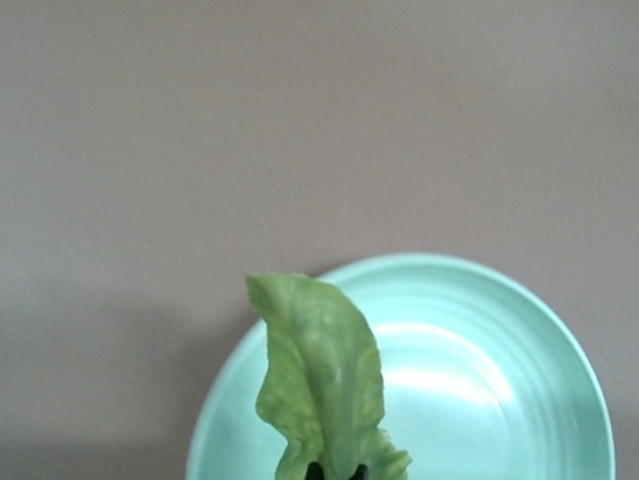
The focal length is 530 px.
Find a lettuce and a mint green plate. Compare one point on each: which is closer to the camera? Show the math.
Lettuce: at (321, 394), depth: about 13.6 cm
Mint green plate: at (495, 406), depth: about 27.0 cm
Depths: 13.6 < 27.0
Closer to the camera: lettuce
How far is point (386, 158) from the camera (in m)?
0.267
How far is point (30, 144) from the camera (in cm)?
22.1
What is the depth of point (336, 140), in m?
0.260
